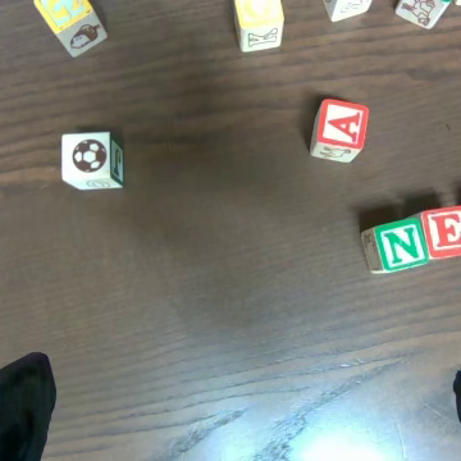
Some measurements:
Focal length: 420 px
(1) How far away does the cube seen at (x=341, y=123) sit from the point where this was shot (millimeters)? Leave out the unit.
Solution: 262
(2) how far sideways is the cube seen at (x=341, y=123) from the tool tip
Use millimeters. Leave out the unit. Positive means left.
Solution: -57
(3) Give the up/down error between the gripper's forward axis and the cube seen at (x=341, y=123), measured in the wrist camera view. Use millimeters. Leave out the unit. Use signs: + is up.
Solution: 18
